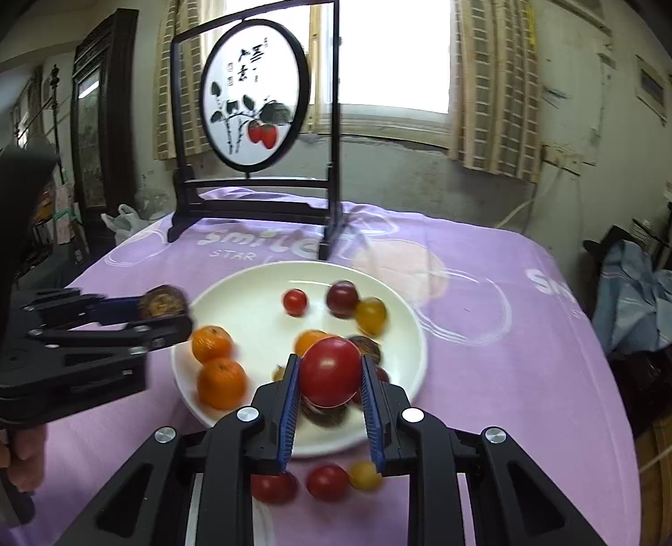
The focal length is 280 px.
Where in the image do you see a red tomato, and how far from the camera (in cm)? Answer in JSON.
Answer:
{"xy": [331, 371], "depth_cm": 10.3}

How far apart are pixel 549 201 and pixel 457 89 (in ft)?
1.898

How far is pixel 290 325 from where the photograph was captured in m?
0.309

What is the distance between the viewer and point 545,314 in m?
0.312

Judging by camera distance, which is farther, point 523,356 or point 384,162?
point 384,162

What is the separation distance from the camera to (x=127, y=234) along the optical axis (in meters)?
0.969

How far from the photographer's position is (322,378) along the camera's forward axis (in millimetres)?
103

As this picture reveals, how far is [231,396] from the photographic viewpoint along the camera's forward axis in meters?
0.198

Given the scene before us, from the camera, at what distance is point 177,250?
45.8 cm

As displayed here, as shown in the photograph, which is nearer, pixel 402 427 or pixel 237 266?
pixel 402 427

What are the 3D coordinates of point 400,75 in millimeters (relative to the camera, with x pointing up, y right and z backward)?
(775, 251, -861)

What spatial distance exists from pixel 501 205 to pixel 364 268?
846mm

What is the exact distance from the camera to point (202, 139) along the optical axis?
3.329 feet

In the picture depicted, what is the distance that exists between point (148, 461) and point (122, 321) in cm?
14.6

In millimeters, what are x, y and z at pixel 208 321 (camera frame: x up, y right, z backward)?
(-54, -146, -290)

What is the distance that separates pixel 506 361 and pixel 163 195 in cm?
165.5

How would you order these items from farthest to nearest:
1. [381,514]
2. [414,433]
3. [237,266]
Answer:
[237,266] > [381,514] > [414,433]

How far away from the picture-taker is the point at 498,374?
244 mm
